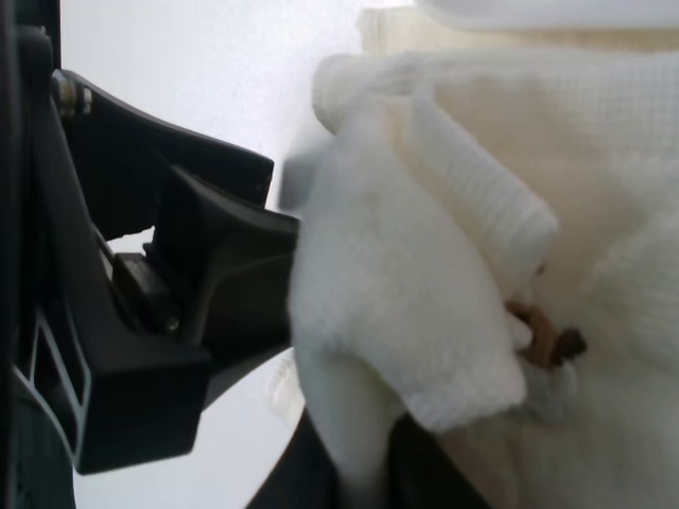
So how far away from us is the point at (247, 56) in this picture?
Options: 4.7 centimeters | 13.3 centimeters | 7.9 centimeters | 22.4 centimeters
22.4 centimeters
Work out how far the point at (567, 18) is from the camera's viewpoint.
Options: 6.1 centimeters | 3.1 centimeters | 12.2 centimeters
12.2 centimeters
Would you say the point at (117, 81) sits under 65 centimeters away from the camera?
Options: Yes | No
Yes
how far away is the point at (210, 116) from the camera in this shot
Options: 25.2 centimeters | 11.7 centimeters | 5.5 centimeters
25.2 centimeters
